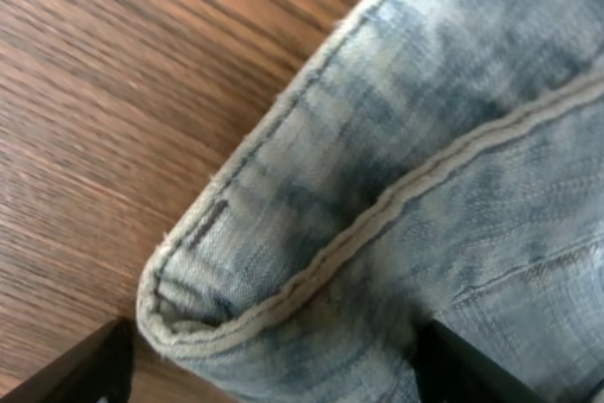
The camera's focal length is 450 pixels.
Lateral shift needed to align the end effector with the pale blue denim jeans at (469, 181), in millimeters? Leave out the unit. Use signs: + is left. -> -40
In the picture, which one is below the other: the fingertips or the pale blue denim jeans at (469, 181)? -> the fingertips
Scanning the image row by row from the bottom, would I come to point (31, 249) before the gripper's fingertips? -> no
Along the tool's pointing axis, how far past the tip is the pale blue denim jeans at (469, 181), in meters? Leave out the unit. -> 0.012
